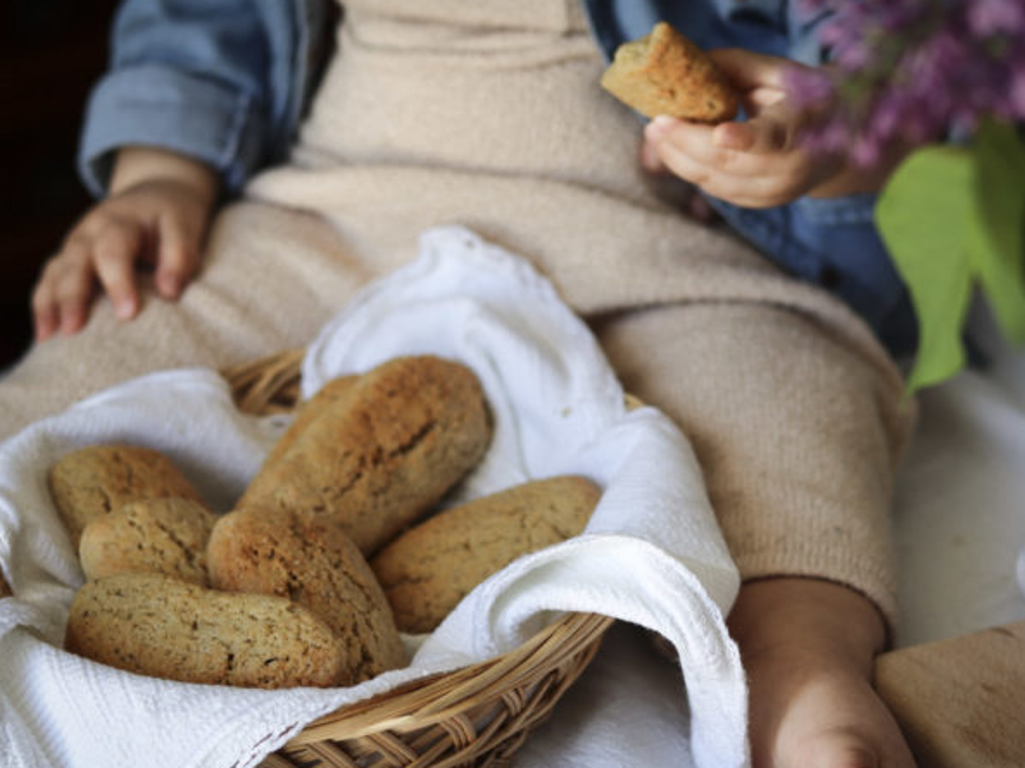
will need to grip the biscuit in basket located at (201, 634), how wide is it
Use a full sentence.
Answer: A gripper closing on the biscuit in basket located at (201, 634) needs an opening of about 31 millimetres.
